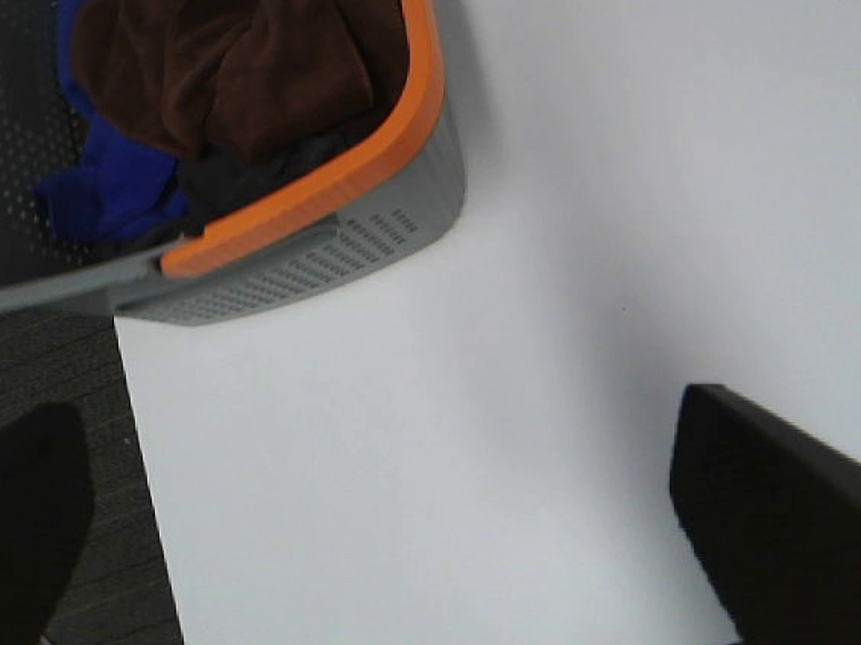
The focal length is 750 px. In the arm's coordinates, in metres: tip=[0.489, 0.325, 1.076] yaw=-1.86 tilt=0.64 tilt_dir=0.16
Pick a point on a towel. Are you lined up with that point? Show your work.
Towel: at (243, 49)
Going straight down, the gripper lands at: (539, 418)
Gap right in the picture ≈ -0.148 m
Gap up in the picture ≈ 0.201 m
Picture right, in the arm's axes = (cos(yaw), sin(yaw)) = (cos(-1.86), sin(-1.86)) = (-0.285, -0.958)
Picture up, in the arm's axes = (-sin(yaw), cos(yaw)) = (0.958, -0.285)
Move = gap right × picture right + gap up × picture up = -0.148 × (-0.285, -0.958) + 0.201 × (0.958, -0.285) = (0.235, 0.084) m
New position = tip + move = (0.489, 0.325) + (0.235, 0.084) = (0.724, 0.409) m
Length of the move = √(0.235² + 0.084²) = 0.250 m
Lined up (within 0.02 m)? 0.250 ≥ 0.02, so no
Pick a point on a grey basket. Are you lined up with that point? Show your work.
Grey basket: at (419, 94)
Going straight down, the gripper lands at: (539, 418)
Gap right in the picture ≈ -0.027 m
Gap up in the picture ≈ 0.127 m
Picture right, in the arm's axes = (cos(yaw), sin(yaw)) = (cos(-1.86), sin(-1.86)) = (-0.285, -0.958)
Picture up, in the arm's axes = (-sin(yaw), cos(yaw)) = (0.958, -0.285)
Move = gap right × picture right + gap up × picture up = -0.027 × (-0.285, -0.958) + 0.127 × (0.958, -0.285) = (0.129, -0.010) m
New position = tip + move = (0.489, 0.325) + (0.129, -0.010) = (0.618, 0.315) m
Length of the move = √(0.129² + (-0.010)²) = 0.129 m
Lined up (within 0.02 m)? 0.129 ≥ 0.02, so no
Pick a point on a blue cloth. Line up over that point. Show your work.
Blue cloth: at (105, 201)
Going straight down, the gripper lands at: (539, 418)
Gap right in the picture ≈ -0.258 m
Gap up in the picture ≈ 0.130 m
Picture right, in the arm's axes = (cos(yaw), sin(yaw)) = (cos(-1.86), sin(-1.86)) = (-0.285, -0.958)
Picture up, in the arm's axes = (-sin(yaw), cos(yaw)) = (0.958, -0.285)
Move = gap right × picture right + gap up × picture up = -0.258 × (-0.285, -0.958) + 0.130 × (0.958, -0.285) = (0.198, 0.210) m
New position = tip + move = (0.489, 0.325) + (0.198, 0.210) = (0.687, 0.535) m
Length of the move = √(0.198² + 0.210²) = 0.289 m
Lined up already (within 0.02 m)? 0.289 ≥ 0.02, so no
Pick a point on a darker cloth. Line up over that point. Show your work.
Darker cloth: at (269, 166)
Going straight down, the gripper lands at: (539, 418)
Gap right in the picture ≈ -0.142 m
Gap up in the picture ≈ 0.141 m
Picture right, in the arm's axes = (cos(yaw), sin(yaw)) = (cos(-1.86), sin(-1.86)) = (-0.285, -0.958)
Picture up, in the arm's axes = (-sin(yaw), cos(yaw)) = (0.958, -0.285)
Move = gap right × picture right + gap up × picture up = -0.142 × (-0.285, -0.958) + 0.141 × (0.958, -0.285) = (0.176, 0.096) m
New position = tip + move = (0.489, 0.325) + (0.176, 0.096) = (0.665, 0.421) m
Length of the move = √(0.176² + 0.096²) = 0.200 m
Lined up already (within 0.02 m)? 0.200 ≥ 0.02, so no
